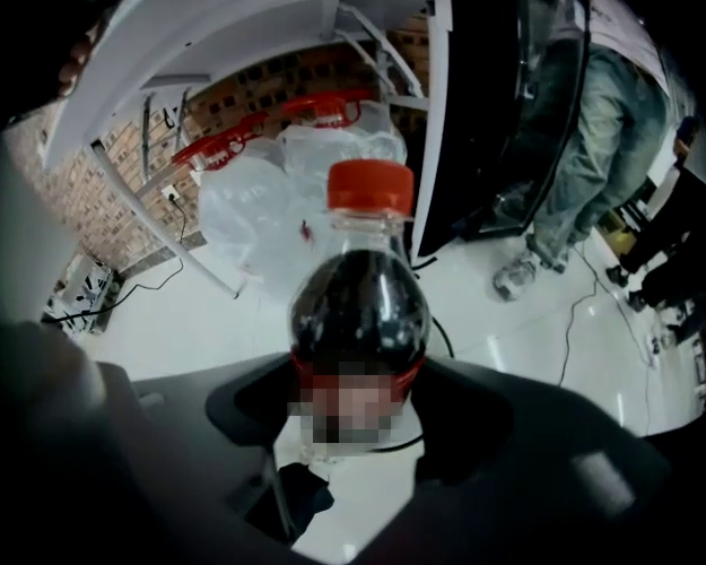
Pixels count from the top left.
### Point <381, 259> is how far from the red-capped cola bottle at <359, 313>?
2.1 cm.

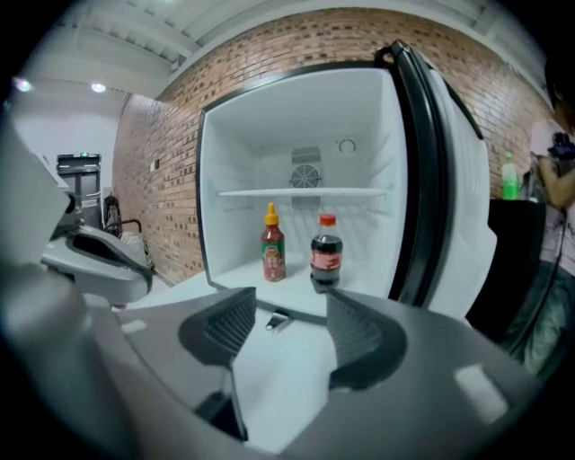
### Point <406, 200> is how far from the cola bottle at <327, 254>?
14.5 cm.

